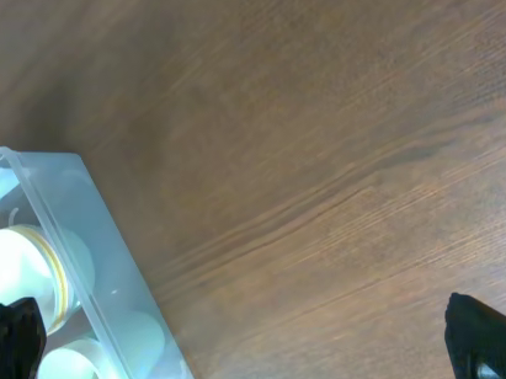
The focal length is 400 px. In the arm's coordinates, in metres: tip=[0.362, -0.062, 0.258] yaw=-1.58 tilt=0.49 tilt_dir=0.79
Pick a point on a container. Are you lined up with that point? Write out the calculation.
Container: pixel (30, 188)
Going straight down, the gripper lands at: (348, 187)
Gap right in the picture ≈ -0.263 m
Gap up in the picture ≈ -0.004 m
Picture right, in the arm's axes = (cos(yaw), sin(yaw)) = (cos(-1.58), sin(-1.58)) = (-0.009, -1.000)
Picture up, in the arm's axes = (-sin(yaw), cos(yaw)) = (1.000, -0.009)
Move = gap right × picture right + gap up × picture up = -0.263 × (-0.009, -1.000) + (-0.004) × (1.000, -0.009) = (-0.002, 0.263) m
Target = tip + move = (0.362, -0.062) + (-0.002, 0.263) = (0.360, 0.201) m
Distance to move = √((-0.002)² + 0.263²) = 0.263 m
Lined up (within 0.02 m)? 0.263 ≥ 0.02, so no
